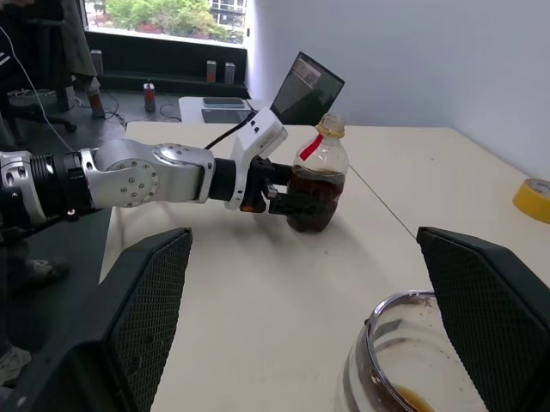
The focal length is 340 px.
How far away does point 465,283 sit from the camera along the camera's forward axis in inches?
3.12

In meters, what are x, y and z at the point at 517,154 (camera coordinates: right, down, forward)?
(0.511, -0.102, 0.687)

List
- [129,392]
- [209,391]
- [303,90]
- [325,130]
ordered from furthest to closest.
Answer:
[303,90] > [325,130] > [209,391] > [129,392]

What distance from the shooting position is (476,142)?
30.09 inches

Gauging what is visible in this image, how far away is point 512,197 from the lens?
0.580 m

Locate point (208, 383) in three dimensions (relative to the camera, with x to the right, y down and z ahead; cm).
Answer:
(-4.7, 14.0, 26.2)

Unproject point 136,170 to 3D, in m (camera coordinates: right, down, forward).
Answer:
(-0.124, -0.032, 0.315)

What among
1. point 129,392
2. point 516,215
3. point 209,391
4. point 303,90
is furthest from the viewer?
point 303,90

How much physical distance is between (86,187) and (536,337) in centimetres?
32.9

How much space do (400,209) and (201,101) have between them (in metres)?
0.819

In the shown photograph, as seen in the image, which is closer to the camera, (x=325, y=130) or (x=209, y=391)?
(x=209, y=391)

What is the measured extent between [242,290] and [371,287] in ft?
0.464

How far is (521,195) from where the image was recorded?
0.552 meters

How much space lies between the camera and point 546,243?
0.482 meters

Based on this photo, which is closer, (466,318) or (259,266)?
(466,318)

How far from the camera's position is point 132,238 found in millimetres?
371

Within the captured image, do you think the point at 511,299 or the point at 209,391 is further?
the point at 209,391

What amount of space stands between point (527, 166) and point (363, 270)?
0.524 metres

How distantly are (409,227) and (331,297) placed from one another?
187mm

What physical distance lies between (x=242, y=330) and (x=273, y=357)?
0.120 feet

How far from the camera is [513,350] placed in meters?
0.064

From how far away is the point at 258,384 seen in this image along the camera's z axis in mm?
266

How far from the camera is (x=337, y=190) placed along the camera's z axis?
0.399 m
